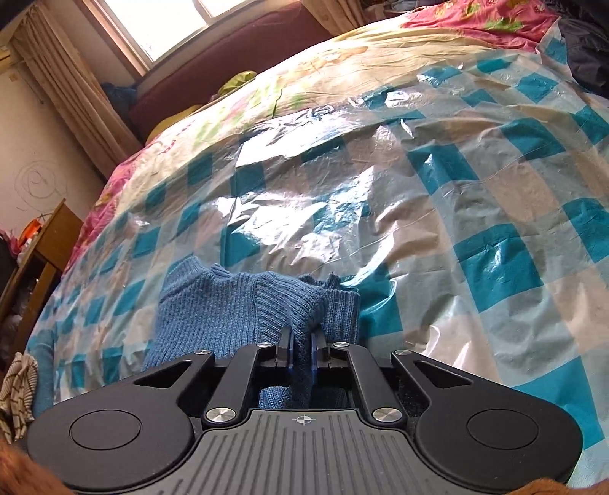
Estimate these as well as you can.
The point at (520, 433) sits 4.0 cm from the camera.
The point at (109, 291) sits 39.8 cm from the camera.
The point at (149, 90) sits 173.4 cm from the camera.
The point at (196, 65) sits 158.1 cm from the camera.
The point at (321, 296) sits 15.9 cm from the camera.
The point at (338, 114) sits 39.4 cm from the camera.
